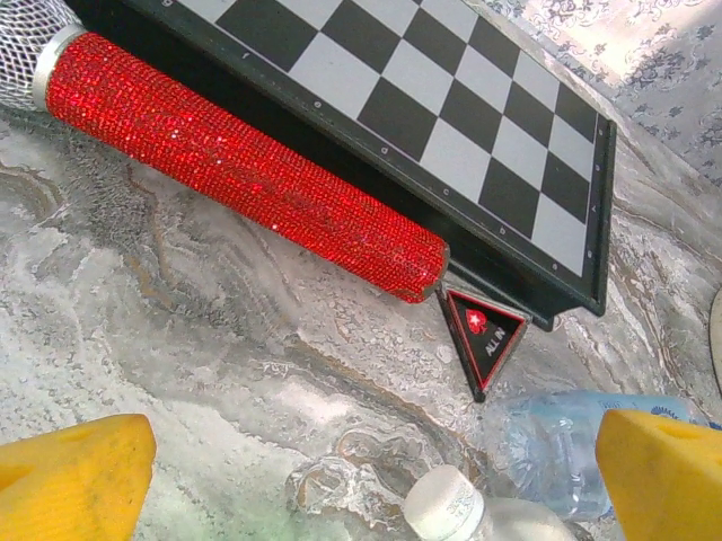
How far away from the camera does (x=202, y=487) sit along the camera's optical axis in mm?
173

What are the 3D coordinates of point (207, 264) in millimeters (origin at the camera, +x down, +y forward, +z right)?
(-3, 206, -74)

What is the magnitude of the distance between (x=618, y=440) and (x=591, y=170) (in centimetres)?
26.8

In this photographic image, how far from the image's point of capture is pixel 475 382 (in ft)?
0.800

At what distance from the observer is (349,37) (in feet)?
0.796

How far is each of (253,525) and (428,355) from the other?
0.117m

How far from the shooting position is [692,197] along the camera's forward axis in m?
0.453

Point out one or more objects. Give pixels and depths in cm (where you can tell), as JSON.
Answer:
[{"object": "white-capped bottle", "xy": [442, 503], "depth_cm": 17.2}, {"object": "clear bottle", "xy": [564, 423]}, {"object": "red glitter stick", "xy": [249, 186], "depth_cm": 19.2}, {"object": "chessboard", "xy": [451, 125], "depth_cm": 25.6}, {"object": "small black-and-red triangle", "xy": [484, 331], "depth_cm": 25.6}]

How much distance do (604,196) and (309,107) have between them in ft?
0.693

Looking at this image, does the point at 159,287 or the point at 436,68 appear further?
the point at 436,68

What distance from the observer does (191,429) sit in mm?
179

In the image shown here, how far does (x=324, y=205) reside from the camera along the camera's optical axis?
201 millimetres

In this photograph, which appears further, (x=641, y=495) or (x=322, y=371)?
(x=322, y=371)

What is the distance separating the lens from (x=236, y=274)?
210mm

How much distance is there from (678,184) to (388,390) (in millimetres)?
411

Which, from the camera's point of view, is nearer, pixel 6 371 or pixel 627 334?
pixel 6 371

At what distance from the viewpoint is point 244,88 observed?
20.7cm

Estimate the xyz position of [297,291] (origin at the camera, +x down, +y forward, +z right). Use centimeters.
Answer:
(1.0, 22.1, -3.5)
